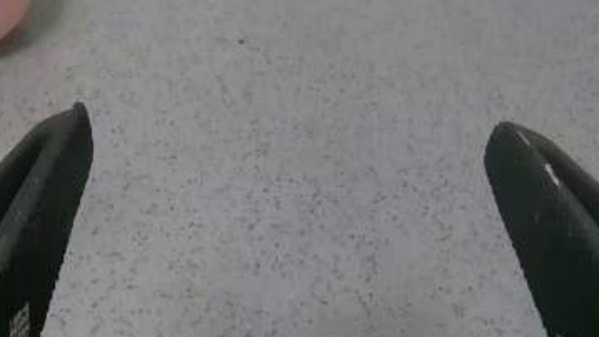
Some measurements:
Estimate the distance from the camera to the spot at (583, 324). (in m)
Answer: 0.093 m
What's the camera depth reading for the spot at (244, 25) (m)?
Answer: 0.474 m
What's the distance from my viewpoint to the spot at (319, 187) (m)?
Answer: 0.350 m
